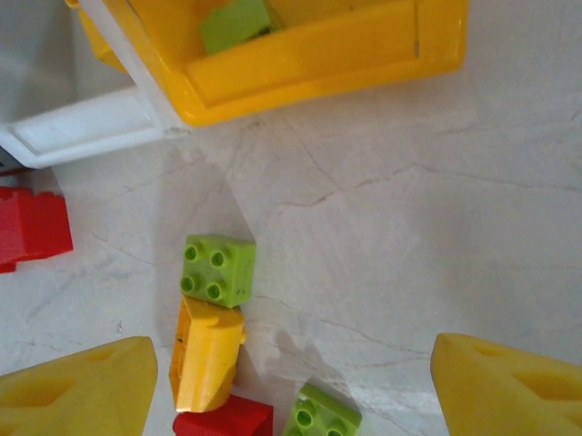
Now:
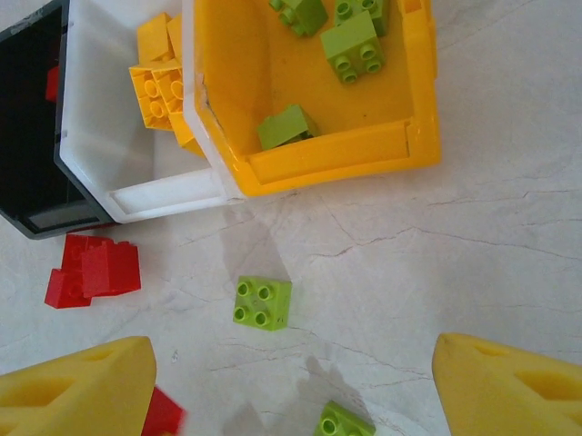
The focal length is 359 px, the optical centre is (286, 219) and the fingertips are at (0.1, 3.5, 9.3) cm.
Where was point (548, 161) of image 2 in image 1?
out of view
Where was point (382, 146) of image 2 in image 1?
[379, 42]
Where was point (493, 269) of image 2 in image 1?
[522, 219]
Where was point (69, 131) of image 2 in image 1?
out of view
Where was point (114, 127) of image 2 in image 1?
[4, 34]
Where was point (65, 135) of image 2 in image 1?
out of view
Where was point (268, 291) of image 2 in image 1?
[224, 256]
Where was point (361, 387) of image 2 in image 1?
[344, 368]
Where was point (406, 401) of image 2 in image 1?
[399, 384]
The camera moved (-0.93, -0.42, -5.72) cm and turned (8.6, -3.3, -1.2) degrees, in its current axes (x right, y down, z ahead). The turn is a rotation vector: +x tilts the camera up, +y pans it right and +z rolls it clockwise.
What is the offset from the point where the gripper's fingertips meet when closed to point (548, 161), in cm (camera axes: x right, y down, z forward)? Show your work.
In image 1: out of view, so can't triangulate
Estimated depth ~ 18.9 cm
Right of the camera ~ 14.0 cm
Down from the camera ~ -3.1 cm
Offset = (right, down, depth) - fingertips = (14.0, -3.1, 18.9) - (0.1, 3.5, 9.3) = (13.9, -6.6, 9.6) cm
Is that point where the fingertips would close? no
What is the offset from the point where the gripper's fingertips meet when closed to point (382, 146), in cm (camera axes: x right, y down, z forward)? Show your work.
In image 1: (379, 42)
Lens distortion: small
With the camera's turn undone = (379, 42) rotated by (-8.6, 3.3, 1.2) degrees = (398, 105)
Shift in y = 105 - 146 = -41 px
Pixels from centre = 105 - 219 = -114 px
Depth = (focal length * move down - pixels from centre * move ahead) / shift = (359 * (-0.42) - (-114) * (-5.72)) / (-41) = (-150.78 - 652.08) / (-41) = -802.86 / (-41) = 19.6 cm
Right of the camera = (x - centre x) * depth / focal length = (382 - 286) * 19.6 / 359 = 5.2 cm
Down from the camera = (y - centre y) * depth / focal length = (146 - 219) * 19.6 / 359 = -4.0 cm
Offset = (right, down, depth) - fingertips = (5.2, -4.0, 19.6) - (0.1, 3.5, 9.3) = (5.1, -7.5, 10.3) cm
Is that point where the fingertips would close? no
